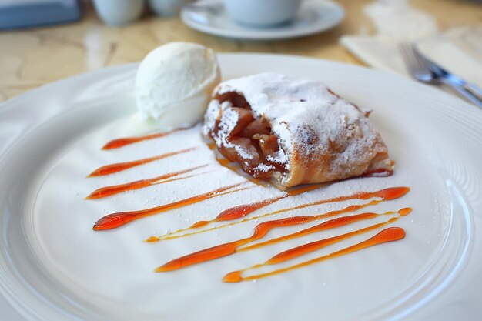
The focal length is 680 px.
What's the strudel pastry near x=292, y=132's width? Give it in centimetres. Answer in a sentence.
Measured across, the strudel pastry near x=292, y=132 comes to 6.2 cm.
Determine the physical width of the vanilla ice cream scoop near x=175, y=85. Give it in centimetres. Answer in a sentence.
The real-world width of the vanilla ice cream scoop near x=175, y=85 is close to 4.9 cm.
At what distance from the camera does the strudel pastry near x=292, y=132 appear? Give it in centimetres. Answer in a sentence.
Looking through the camera, the strudel pastry near x=292, y=132 is about 37.0 cm away.
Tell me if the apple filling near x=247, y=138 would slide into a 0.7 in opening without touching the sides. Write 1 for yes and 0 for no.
0
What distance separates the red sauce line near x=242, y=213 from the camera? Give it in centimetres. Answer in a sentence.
Measured from the camera, the red sauce line near x=242, y=213 is 35.9 cm away.
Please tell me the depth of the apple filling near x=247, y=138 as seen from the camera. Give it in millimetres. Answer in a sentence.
Looking through the camera, the apple filling near x=247, y=138 is about 396 mm away.
